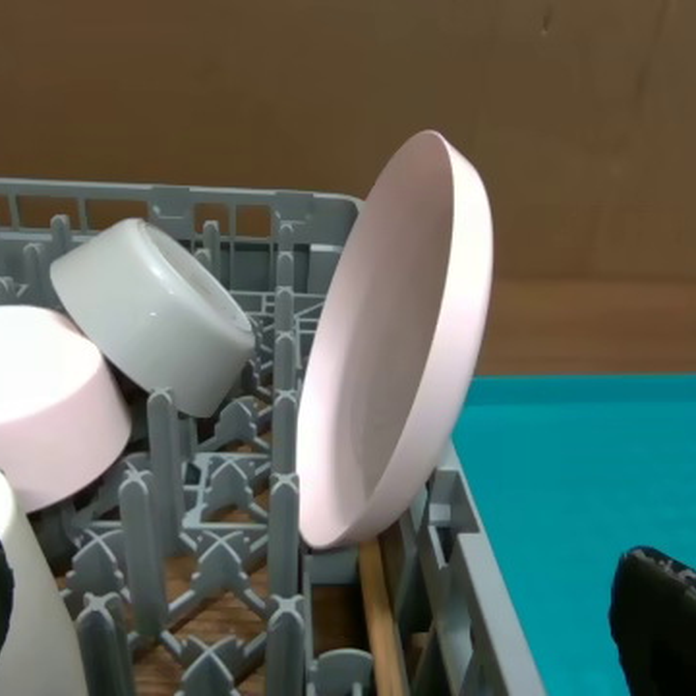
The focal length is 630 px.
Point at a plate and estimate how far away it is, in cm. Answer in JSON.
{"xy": [395, 329], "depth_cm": 31.6}
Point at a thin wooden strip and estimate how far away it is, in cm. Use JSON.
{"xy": [377, 600], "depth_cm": 25.6}
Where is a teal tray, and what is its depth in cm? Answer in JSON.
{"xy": [662, 484], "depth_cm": 36.6}
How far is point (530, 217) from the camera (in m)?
0.606
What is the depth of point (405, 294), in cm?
31.7
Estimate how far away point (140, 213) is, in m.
0.493
